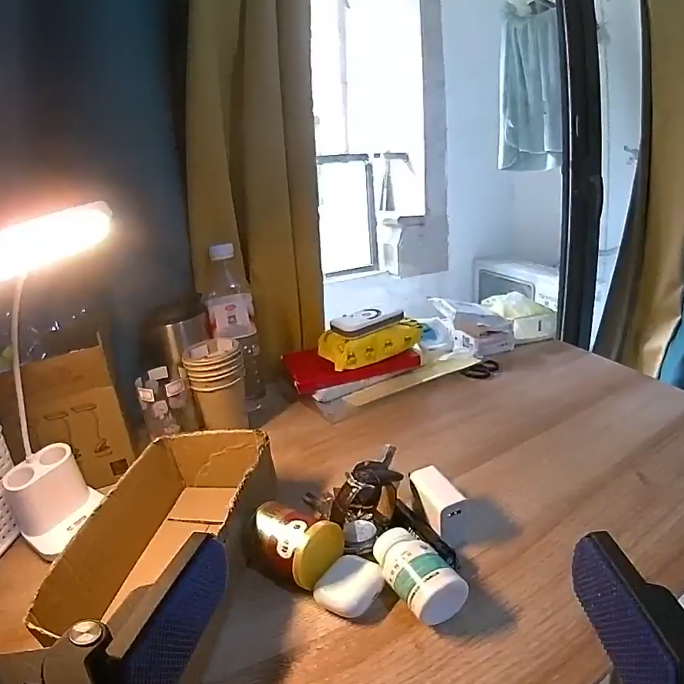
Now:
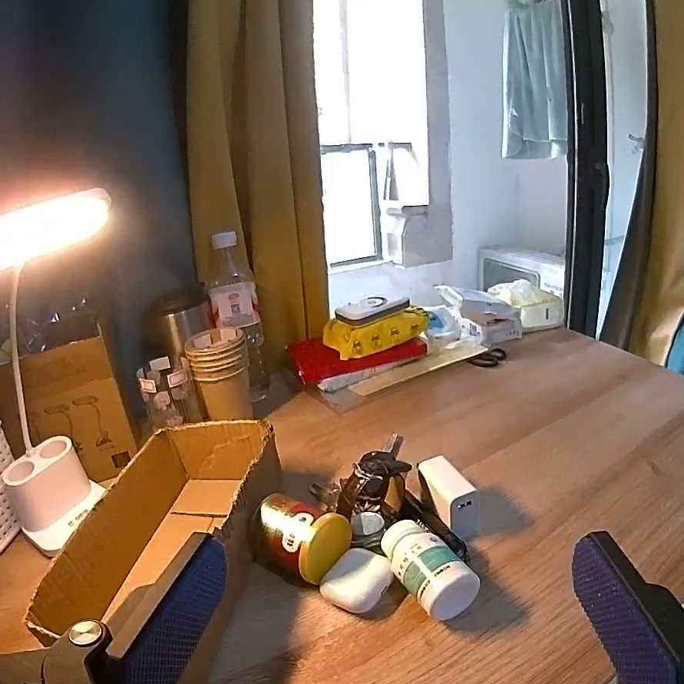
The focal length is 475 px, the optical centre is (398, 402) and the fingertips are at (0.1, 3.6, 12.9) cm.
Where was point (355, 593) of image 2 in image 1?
[347, 598]
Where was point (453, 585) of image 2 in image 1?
[442, 591]
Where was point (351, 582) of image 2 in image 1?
[344, 587]
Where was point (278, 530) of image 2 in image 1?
[272, 536]
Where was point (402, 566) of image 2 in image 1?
[393, 573]
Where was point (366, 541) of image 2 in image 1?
[358, 548]
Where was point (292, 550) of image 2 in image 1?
[286, 556]
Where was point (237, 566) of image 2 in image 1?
[232, 569]
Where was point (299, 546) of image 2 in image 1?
[292, 553]
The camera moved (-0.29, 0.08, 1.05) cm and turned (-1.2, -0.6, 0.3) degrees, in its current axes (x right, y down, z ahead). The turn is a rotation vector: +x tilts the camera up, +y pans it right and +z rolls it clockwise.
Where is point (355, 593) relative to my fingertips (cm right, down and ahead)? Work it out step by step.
Match in image 1: (347, 598)
Lens distortion: small
Without the rotation = (347, 598) rotated by (1.2, 0.6, -0.3) degrees = (353, 587)
Shift in y = 587 - 593 = -6 px, too small to triangulate
Estimated depth ~ 31.4 cm
Right of the camera ~ -3.1 cm
Down from the camera ~ 13.4 cm
From the fingertips = (right, down, depth) - fingertips = (-3.1, 13.4, 31.4) - (0.1, 3.6, 12.9) = (-3.2, 9.8, 18.5) cm
Would closing now pinch that exact spot? no
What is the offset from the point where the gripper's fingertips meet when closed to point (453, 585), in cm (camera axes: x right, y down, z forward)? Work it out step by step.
Match in image 1: (442, 591)
Lens distortion: small
Without the rotation = (442, 591) rotated by (1.2, 0.6, -0.3) degrees = (448, 580)
Shift in x = 448 - 453 = -5 px, too small to triangulate
Estimated depth ~ 29.6 cm
Right of the camera ~ 3.6 cm
Down from the camera ~ 12.1 cm
From the fingertips = (right, down, depth) - fingertips = (3.6, 12.1, 29.6) - (0.1, 3.6, 12.9) = (3.5, 8.5, 16.7) cm
Would closing now pinch that exact spot? no
